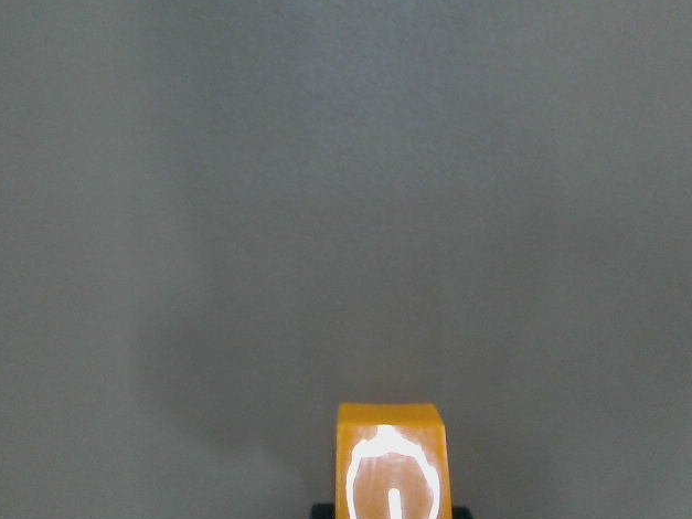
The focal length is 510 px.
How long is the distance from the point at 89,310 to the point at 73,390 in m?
0.028

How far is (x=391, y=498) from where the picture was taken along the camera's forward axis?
138 millimetres

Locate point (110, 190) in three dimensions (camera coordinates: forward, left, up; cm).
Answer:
(17.3, 8.0, 2.3)

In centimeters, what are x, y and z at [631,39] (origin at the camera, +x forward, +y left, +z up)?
(16.8, -9.5, 7.3)

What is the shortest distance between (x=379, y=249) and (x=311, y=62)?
0.217 ft

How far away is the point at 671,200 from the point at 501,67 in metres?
0.072

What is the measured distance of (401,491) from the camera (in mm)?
139

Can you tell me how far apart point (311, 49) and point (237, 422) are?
12.8 cm

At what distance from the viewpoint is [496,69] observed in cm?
16.9

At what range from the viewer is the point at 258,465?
0.573ft

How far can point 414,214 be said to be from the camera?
0.171 metres

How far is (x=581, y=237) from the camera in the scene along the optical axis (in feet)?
0.559

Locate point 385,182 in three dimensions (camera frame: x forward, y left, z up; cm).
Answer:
(17.1, -1.3, 2.6)

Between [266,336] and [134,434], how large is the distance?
0.187 ft

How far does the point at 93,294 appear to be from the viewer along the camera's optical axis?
0.572ft

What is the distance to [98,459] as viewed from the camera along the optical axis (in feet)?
0.578

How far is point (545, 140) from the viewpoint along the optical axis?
6.67 inches

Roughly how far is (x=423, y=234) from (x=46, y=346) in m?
0.134
